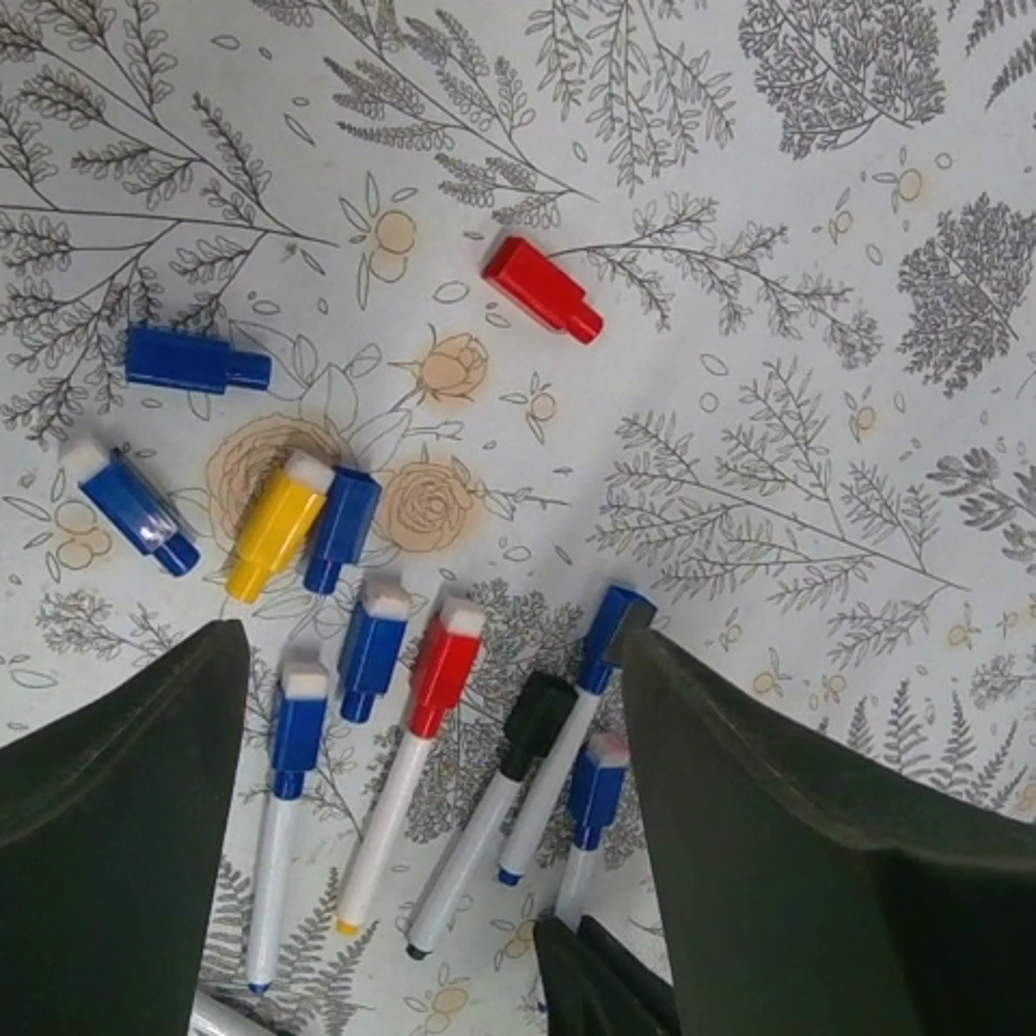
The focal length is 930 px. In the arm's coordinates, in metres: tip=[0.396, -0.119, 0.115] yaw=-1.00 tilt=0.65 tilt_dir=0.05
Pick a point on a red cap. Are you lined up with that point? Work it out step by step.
Red cap: pixel (452, 635)
Going straight down, the gripper lands at: (309, 487)
Gap right in the picture ≈ 0.039 m
Gap up in the picture ≈ -0.047 m
Picture right, in the arm's axes = (cos(yaw), sin(yaw)) = (cos(-1.00), sin(-1.00)) = (0.540, -0.841)
Picture up, in the arm's axes = (-sin(yaw), cos(yaw)) = (0.841, 0.540)
Move = gap right · picture right + gap up · picture up = 0.039 · (0.540, -0.841) + (-0.047) · (0.841, 0.540) = (-0.018, -0.058) m
New position = tip + move = (0.396, -0.119) + (-0.018, -0.058) = (0.378, -0.177) m
Distance to move = √((-0.018)² + (-0.058)²) = 0.061 m
Lined up (within 0.02 m)? 0.061 ≥ 0.02, so no
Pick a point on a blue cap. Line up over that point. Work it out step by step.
Blue cap: pixel (344, 523)
Going straight down, the gripper lands at: (309, 487)
Gap right in the picture ≈ 0.008 m
Gap up in the picture ≈ -0.010 m
Picture right, in the arm's axes = (cos(yaw), sin(yaw)) = (cos(-1.00), sin(-1.00)) = (0.540, -0.841)
Picture up, in the arm's axes = (-sin(yaw), cos(yaw)) = (0.841, 0.540)
Move = gap right · picture right + gap up · picture up = 0.008 · (0.540, -0.841) + (-0.010) · (0.841, 0.540) = (-0.004, -0.012) m
New position = tip + move = (0.396, -0.119) + (-0.004, -0.012) = (0.392, -0.131) m
Distance to move = √((-0.004)² + (-0.012)²) = 0.013 m
Lined up before the move (within 0.02 m)? 0.013 < 0.02, so yes
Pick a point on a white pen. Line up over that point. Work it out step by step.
White pen: pixel (298, 721)
Going straight down, the gripper lands at: (309, 487)
Gap right in the picture ≈ -0.006 m
Gap up in the picture ≈ -0.066 m
Picture right, in the arm's axes = (cos(yaw), sin(yaw)) = (cos(-1.00), sin(-1.00)) = (0.540, -0.841)
Picture up, in the arm's axes = (-sin(yaw), cos(yaw)) = (0.841, 0.540)
Move = gap right · picture right + gap up · picture up = -0.006 · (0.540, -0.841) + (-0.066) · (0.841, 0.540) = (-0.059, -0.031) m
New position = tip + move = (0.396, -0.119) + (-0.059, -0.031) = (0.337, -0.150) m
Distance to move = √((-0.059)² + (-0.031)²) = 0.067 m
Lined up before the move (within 0.02 m)? 0.067 ≥ 0.02, so no
